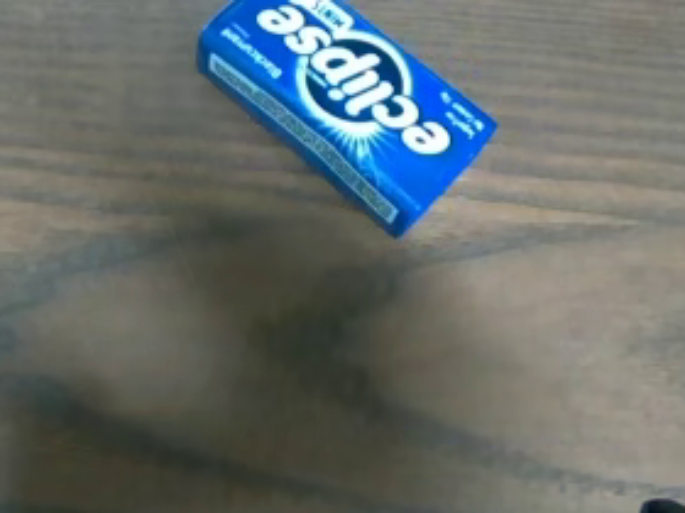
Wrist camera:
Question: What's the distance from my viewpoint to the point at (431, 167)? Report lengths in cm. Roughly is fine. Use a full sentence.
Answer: The distance between the lens and the point at (431, 167) is 21 centimeters.

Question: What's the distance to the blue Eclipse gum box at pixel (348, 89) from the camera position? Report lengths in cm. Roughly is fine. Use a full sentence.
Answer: From the viewpoint of this photo, the blue Eclipse gum box at pixel (348, 89) is 21 centimeters away.

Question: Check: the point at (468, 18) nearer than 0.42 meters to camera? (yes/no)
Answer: yes

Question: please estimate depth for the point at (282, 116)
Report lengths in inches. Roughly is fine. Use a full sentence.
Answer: The estimated depth of the point at (282, 116) from the camera is 8 inches.

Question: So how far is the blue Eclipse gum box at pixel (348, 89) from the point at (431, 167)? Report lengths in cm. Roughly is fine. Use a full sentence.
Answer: The point at (431, 167) lies at a distance from the blue Eclipse gum box at pixel (348, 89) of about 3 centimeters.

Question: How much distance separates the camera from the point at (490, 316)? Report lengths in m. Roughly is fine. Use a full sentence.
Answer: Along the camera's viewing axis, the point at (490, 316) is 0.22 meters out.

